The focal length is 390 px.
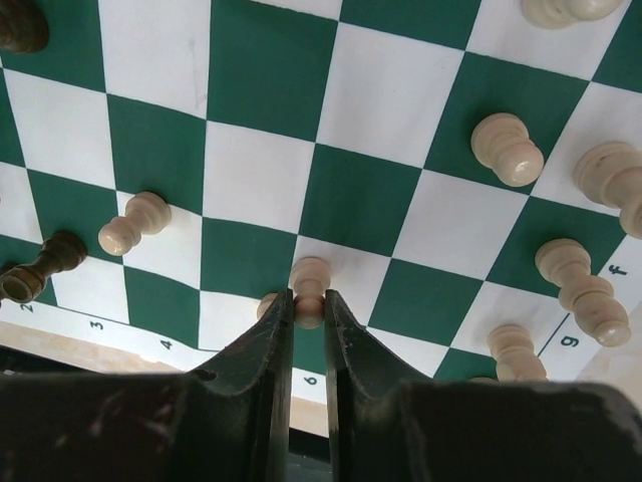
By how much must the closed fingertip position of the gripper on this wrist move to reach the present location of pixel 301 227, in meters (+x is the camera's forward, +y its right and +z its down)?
(0.001, -0.004, -0.027)

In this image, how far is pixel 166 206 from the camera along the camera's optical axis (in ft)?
0.50

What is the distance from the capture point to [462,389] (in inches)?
1.32

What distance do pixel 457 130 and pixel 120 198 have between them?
0.419 feet

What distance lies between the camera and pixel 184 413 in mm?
32

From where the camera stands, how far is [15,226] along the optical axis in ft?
0.56

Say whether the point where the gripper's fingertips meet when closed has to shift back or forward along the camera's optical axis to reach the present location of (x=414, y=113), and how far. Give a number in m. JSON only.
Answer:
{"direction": "back", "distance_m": 0.026}

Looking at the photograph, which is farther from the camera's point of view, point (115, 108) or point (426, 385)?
point (115, 108)

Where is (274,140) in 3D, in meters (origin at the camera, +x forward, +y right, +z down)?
(0.133, -0.016, -0.035)

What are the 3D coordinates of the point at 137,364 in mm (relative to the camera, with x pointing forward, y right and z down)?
(210, -99, 64)

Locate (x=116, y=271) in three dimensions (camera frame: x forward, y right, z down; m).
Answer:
(0.175, -0.092, 0.012)

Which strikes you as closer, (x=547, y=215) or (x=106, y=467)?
(x=106, y=467)

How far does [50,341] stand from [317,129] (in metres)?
0.19

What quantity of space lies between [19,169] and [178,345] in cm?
10.2

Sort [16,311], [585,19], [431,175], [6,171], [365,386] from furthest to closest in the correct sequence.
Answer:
[16,311]
[6,171]
[431,175]
[585,19]
[365,386]

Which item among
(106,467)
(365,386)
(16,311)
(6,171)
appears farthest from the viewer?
(16,311)

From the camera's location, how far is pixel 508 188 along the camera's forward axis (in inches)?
5.16

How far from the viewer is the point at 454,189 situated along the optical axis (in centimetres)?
13.4

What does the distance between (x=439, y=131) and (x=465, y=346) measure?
0.10 meters

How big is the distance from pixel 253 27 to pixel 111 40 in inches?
1.86

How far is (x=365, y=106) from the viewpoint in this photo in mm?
124

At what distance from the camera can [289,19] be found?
4.47 inches

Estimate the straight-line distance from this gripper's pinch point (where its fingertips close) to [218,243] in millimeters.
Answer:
44

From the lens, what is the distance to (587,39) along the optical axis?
106 mm

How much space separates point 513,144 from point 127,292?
0.17 m

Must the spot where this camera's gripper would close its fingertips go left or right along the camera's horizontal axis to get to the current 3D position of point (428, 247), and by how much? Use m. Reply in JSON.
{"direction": "right", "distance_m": 0.044}

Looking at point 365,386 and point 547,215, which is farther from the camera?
point 547,215
